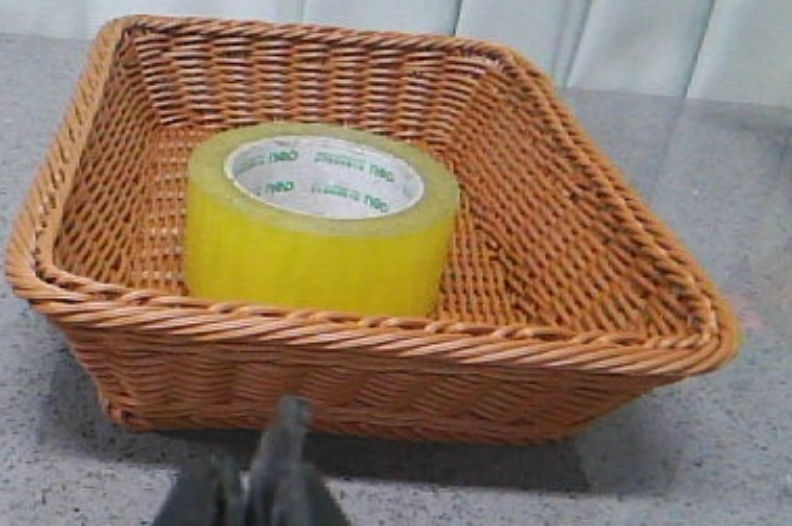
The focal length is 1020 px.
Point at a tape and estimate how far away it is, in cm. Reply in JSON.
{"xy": [320, 222], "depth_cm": 37.9}
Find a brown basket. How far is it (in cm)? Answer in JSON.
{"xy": [592, 314], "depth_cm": 40.8}
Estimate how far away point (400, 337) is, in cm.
30.9
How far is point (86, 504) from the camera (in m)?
0.33
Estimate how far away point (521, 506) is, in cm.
35.0
